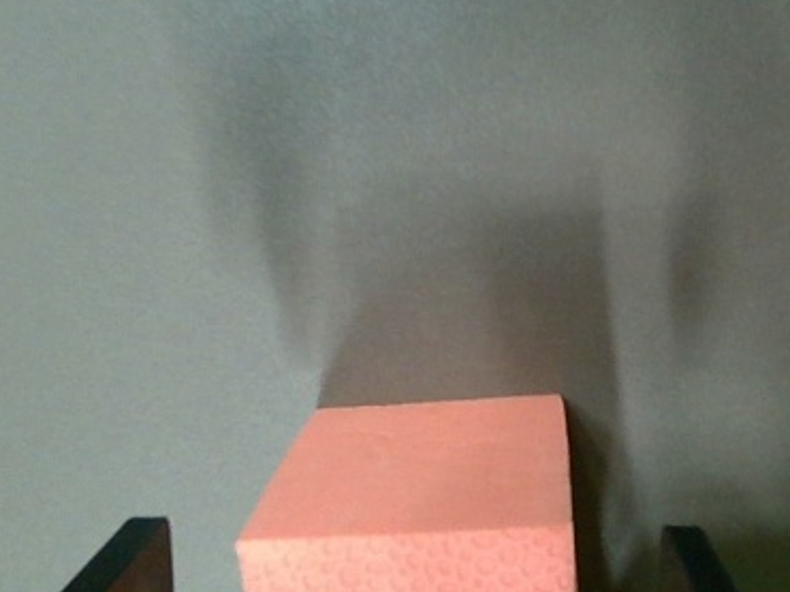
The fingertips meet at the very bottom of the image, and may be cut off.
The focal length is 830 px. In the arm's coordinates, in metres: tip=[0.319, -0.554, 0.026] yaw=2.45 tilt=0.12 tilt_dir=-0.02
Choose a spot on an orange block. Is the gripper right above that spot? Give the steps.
Orange block: at (421, 578)
Where the gripper would land: (418, 568)
Error right in the picture ≈ 0.005 m
Error up in the picture ≈ 0.012 m
Picture right, in the arm's axes = (cos(yaw), sin(yaw)) = (cos(2.45), sin(2.45)) = (-0.770, 0.638)
Picture up, in the arm's axes = (-sin(yaw), cos(yaw)) = (-0.638, -0.770)
Move = error right · picture right + error up · picture up = 0.005 · (-0.770, 0.638) + 0.012 · (-0.638, -0.770) = (-0.012, -0.006) m
New position = tip + move = (0.319, -0.554) + (-0.012, -0.006) = (0.307, -0.560) m
Distance to move = √((-0.012)² + (-0.006)²) = 0.013 m
Lined up (within 0.02 m)? 0.013 < 0.02, so yes
